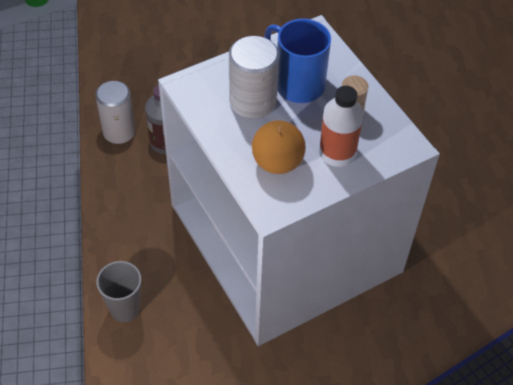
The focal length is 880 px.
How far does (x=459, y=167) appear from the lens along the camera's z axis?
1.758 meters

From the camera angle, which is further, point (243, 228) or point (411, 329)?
point (411, 329)

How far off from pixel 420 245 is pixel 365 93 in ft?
1.455

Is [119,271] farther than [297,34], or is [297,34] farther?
[119,271]

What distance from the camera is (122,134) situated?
1.749 meters

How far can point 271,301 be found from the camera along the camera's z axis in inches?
55.67

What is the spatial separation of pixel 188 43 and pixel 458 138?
616mm

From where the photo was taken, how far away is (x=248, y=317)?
5.072 ft

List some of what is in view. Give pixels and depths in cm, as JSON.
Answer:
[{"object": "mug", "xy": [301, 70], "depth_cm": 131.9}]

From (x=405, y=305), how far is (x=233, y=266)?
12.43 inches

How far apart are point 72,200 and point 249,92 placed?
5.354 feet

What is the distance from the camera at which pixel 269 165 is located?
125.7cm

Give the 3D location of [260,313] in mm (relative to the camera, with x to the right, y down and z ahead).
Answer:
(7, 195, 1428)

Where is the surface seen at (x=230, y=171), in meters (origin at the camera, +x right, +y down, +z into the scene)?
(-0.038, -0.031, 1.301)

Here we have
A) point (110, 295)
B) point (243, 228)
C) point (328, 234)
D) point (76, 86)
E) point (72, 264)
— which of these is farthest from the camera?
point (76, 86)

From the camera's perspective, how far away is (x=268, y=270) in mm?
1326

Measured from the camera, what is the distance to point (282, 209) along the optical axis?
1264 mm

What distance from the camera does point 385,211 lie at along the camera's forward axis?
1.382 meters
